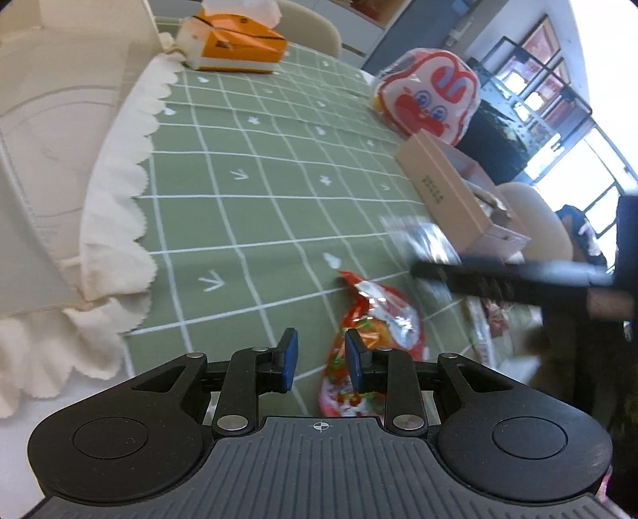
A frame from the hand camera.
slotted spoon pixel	Not in this picture.
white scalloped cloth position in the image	x=116, y=191
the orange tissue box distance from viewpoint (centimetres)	32
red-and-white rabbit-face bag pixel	x=431, y=95
